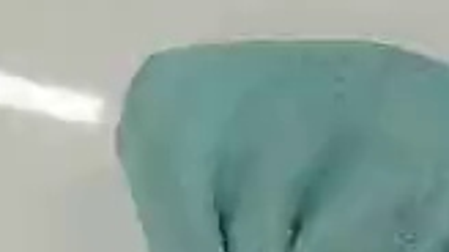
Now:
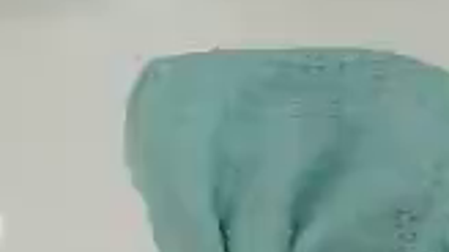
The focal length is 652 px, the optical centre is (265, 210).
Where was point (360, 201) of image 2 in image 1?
moved
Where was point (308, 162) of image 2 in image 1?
moved
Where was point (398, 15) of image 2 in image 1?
out of view
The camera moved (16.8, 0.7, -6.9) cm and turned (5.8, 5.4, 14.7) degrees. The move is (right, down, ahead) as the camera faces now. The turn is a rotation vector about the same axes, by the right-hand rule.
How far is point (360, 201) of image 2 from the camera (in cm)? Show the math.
In image 1: it moved, so can't triangulate
Depth ≈ 15.5 cm
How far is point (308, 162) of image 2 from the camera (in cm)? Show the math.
In image 1: it moved, so can't triangulate
Depth ≈ 15.6 cm
